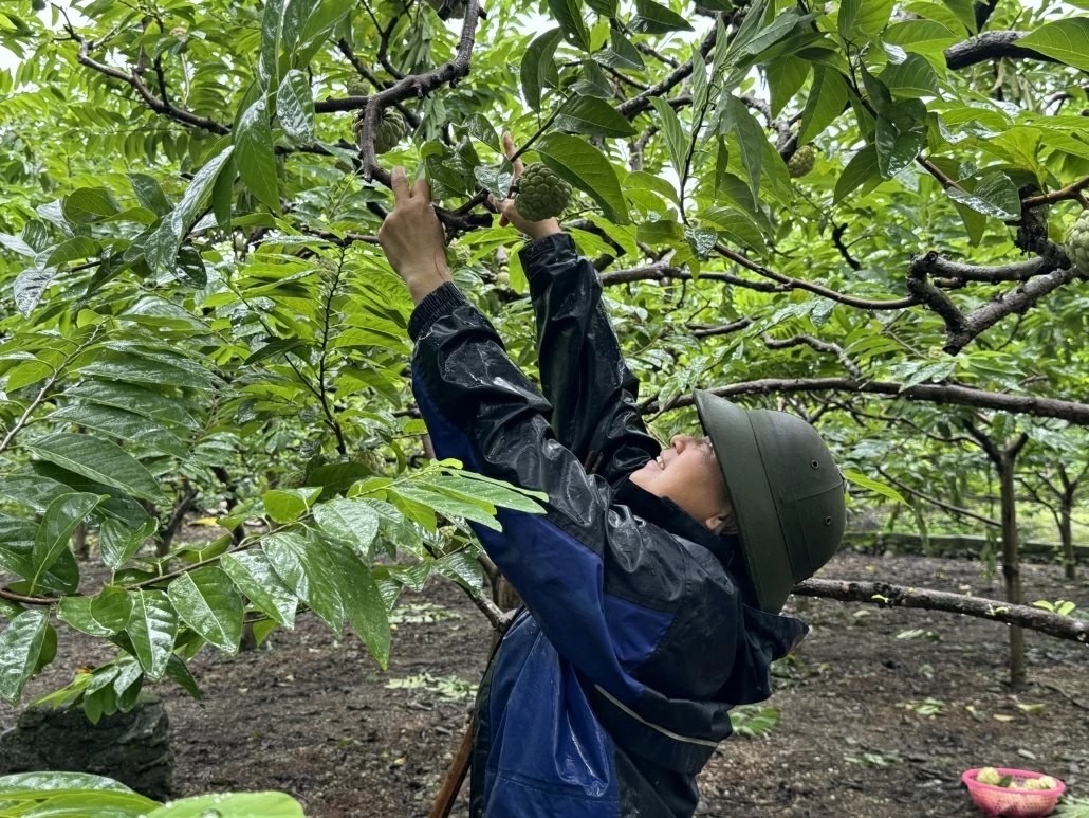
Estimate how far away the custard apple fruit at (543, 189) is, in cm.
138.2
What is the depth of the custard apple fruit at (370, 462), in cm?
213.5
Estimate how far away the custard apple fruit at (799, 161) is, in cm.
271.7
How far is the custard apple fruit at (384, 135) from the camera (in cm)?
233.0
